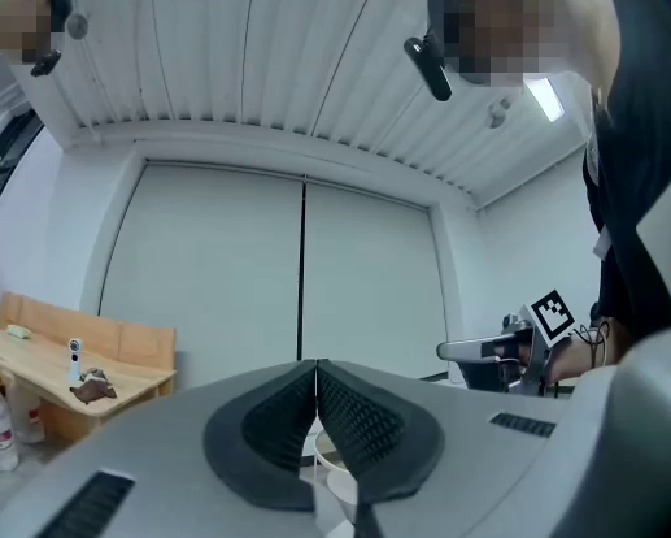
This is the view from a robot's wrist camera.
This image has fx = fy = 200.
Which has the larger depth value, the spot at pixel [335, 179] or the spot at pixel [274, 326]? spot at pixel [335, 179]
If you measured straight from the spot at pixel [257, 115] to the spot at pixel [335, 179] with a ruler, what would you get (metres)? Just the number. 1.04
Between the spot at pixel [458, 243] and the spot at pixel [222, 244], which is at greater depth? spot at pixel [458, 243]
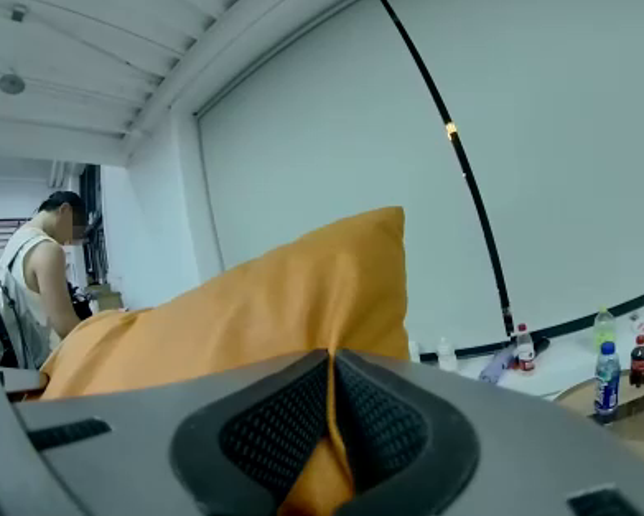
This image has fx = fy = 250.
Which has the larger depth value, the spot at pixel [119, 168] or the spot at pixel [369, 122]? spot at pixel [119, 168]
If you measured straight from the spot at pixel [177, 106] to the spot at pixel [417, 84] with a ruler, what would you get (metres)? Just the number. 1.93
Between the spot at pixel [177, 106] and the spot at pixel [508, 302], which is at greater depth? spot at pixel [177, 106]
